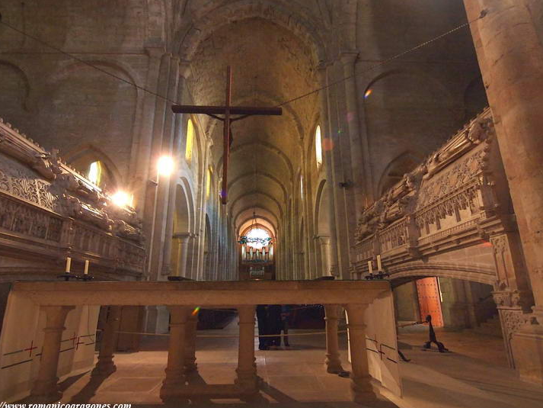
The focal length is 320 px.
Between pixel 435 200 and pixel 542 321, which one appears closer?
pixel 542 321

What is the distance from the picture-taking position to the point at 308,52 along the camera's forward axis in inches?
549

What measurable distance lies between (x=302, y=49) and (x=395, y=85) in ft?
14.8

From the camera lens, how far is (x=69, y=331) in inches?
165

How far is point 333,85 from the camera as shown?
39.7ft

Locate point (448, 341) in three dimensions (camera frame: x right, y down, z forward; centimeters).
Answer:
(428, 332, 799)

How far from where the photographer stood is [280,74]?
16.6m

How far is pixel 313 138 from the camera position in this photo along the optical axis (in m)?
16.2

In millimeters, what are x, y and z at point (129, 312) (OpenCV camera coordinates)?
(-2890, 2190, 6523)

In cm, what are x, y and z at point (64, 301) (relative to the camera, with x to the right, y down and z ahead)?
(-200, 94, 309)

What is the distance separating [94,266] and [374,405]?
260 inches

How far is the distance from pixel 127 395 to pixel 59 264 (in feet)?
12.4

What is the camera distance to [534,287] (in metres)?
3.82

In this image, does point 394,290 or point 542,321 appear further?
point 394,290

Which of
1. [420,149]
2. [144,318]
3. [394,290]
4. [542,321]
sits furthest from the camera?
[394,290]

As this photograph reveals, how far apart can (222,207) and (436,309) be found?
17812mm

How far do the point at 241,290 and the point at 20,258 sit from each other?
13.4 ft

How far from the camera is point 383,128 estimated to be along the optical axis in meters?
11.6

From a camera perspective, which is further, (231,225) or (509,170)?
(231,225)

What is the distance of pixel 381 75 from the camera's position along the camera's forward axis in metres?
12.2

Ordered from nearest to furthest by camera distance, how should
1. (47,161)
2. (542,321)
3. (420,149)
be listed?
(542,321) → (47,161) → (420,149)

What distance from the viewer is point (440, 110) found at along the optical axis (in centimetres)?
1206

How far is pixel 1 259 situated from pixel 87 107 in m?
8.32
